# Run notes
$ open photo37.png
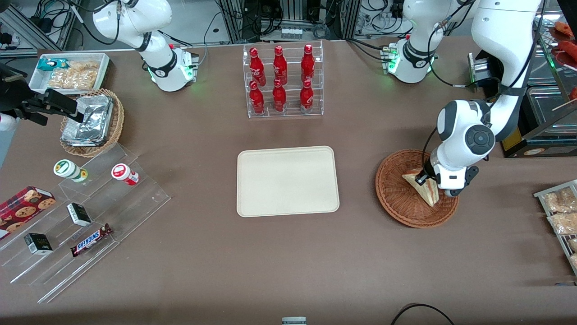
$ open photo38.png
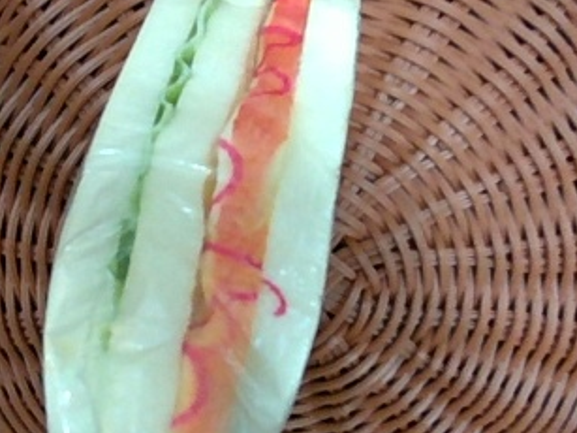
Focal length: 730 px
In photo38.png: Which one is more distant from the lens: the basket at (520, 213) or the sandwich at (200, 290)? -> The basket.
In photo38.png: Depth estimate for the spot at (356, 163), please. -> 21 centimeters.
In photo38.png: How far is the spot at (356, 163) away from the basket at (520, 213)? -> 5 centimeters.
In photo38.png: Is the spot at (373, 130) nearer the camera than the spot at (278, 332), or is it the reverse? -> The spot at (278, 332).
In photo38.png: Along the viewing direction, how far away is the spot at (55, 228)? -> 21 centimeters.
